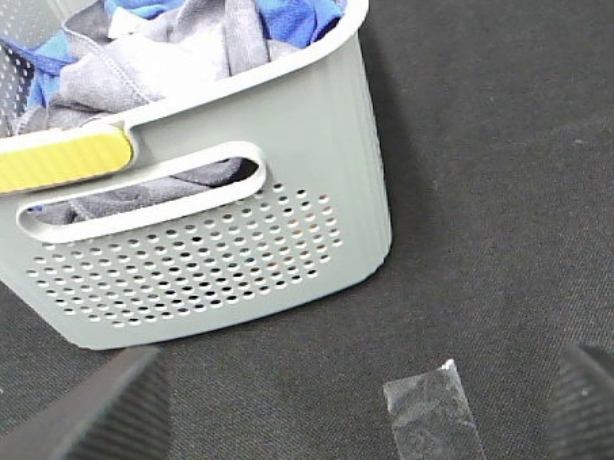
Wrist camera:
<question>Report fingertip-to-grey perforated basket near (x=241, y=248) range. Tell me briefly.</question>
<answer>Looks like 10.5 inches.</answer>
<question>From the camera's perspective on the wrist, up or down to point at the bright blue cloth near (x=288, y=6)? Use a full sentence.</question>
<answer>Go up to aim at the bright blue cloth near (x=288, y=6).</answer>
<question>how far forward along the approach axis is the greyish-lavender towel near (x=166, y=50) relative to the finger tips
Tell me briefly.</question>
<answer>I'd say 13.9 inches.</answer>
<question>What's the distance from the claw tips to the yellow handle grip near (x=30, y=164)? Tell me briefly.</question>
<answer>9.0 inches from the fingertips.</answer>
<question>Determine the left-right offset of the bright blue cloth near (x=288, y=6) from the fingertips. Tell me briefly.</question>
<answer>Around 1.9 inches left.</answer>
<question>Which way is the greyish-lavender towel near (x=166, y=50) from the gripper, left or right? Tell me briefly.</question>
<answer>From what I can see, left.</answer>
